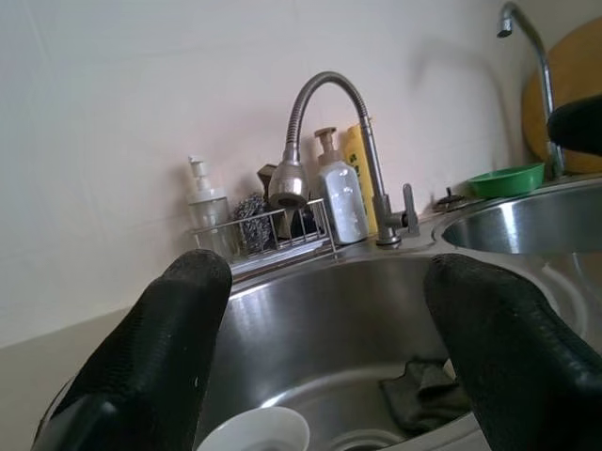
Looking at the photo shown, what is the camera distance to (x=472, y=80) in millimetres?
824

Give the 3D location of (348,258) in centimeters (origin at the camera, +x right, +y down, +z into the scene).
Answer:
(6.4, 4.9, 55.5)

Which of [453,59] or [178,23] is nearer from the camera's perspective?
[178,23]

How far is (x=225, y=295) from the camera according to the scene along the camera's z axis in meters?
0.10

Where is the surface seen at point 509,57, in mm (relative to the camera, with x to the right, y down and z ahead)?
(465, -380, 864)

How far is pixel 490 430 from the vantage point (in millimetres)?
74

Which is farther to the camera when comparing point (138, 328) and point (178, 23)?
point (178, 23)

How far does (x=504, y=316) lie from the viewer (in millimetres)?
69

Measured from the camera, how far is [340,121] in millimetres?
673

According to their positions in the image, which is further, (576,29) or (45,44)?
(576,29)

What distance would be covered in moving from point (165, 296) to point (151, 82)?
1.857ft

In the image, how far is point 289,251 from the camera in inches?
22.07

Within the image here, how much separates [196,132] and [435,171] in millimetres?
468

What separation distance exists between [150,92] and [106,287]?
28.6cm

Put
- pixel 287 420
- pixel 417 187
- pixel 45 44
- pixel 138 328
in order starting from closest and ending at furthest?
pixel 138 328 < pixel 287 420 < pixel 45 44 < pixel 417 187

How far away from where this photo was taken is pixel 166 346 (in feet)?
0.21

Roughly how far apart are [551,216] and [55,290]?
2.594 feet

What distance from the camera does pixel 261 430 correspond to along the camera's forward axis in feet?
1.38

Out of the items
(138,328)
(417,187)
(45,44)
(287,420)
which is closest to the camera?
(138,328)

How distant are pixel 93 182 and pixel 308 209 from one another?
306 mm

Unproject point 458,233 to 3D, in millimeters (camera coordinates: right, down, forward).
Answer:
(255, 14, 633)

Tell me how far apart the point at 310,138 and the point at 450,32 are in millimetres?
425

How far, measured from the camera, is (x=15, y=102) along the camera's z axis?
49.3 cm
